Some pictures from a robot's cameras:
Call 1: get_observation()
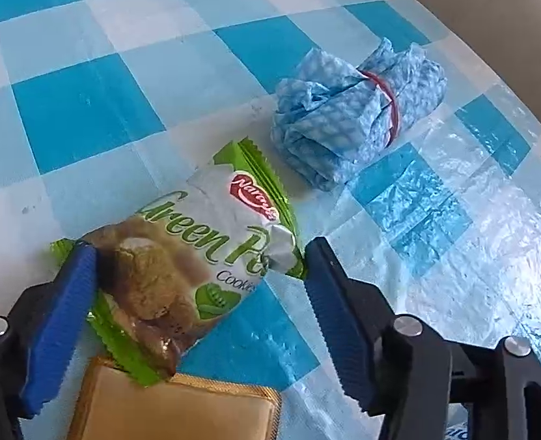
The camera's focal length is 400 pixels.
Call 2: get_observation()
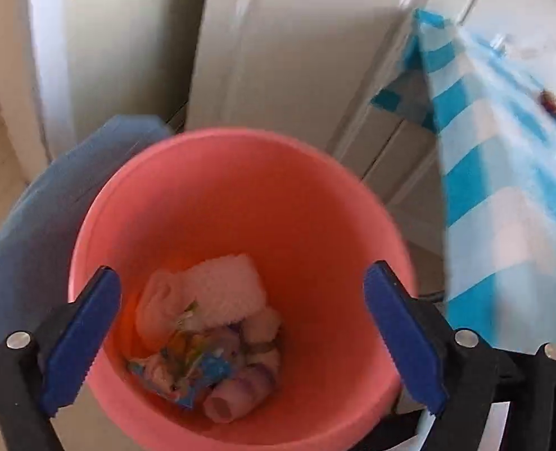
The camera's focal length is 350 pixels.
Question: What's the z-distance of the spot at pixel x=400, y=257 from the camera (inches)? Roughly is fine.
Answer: 9 inches

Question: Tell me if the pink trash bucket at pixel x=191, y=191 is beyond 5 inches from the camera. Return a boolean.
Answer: true

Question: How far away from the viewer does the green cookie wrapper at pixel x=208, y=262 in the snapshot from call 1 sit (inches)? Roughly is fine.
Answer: 4 inches

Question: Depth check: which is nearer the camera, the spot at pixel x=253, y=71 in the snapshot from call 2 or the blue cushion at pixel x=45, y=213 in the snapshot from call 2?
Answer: the blue cushion at pixel x=45, y=213 in the snapshot from call 2

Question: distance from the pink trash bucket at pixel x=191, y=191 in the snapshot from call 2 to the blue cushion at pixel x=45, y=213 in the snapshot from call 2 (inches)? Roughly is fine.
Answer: 5 inches

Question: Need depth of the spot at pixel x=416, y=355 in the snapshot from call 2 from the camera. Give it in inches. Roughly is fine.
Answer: 3 inches

